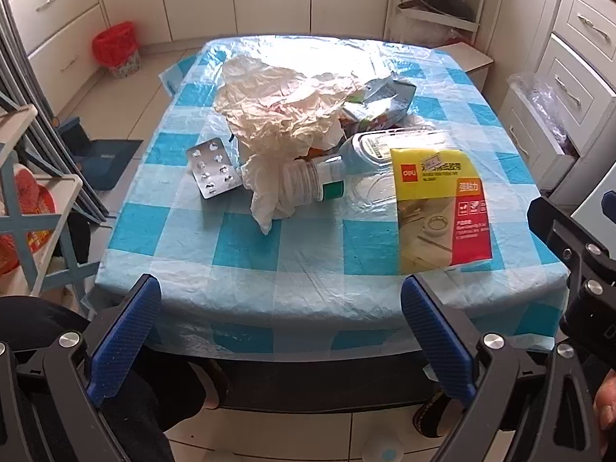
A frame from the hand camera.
Which side of the image would the tipped plastic bottle move toward on its way to the silver blister pack, the left or the right?
=> Left
To be placed on the silver blister pack, does the red waste bin seen at (115, 47) have to go down or up in the frame?
=> Down
Imagine sliding the red waste bin seen at (115, 47) to where the tipped plastic bottle seen at (320, 180) is: how far left/right, up/down and forward/back does it go, by the camera's axes? A rough figure will do.
=> Right 838 mm, then down 707 mm, then back 934 mm
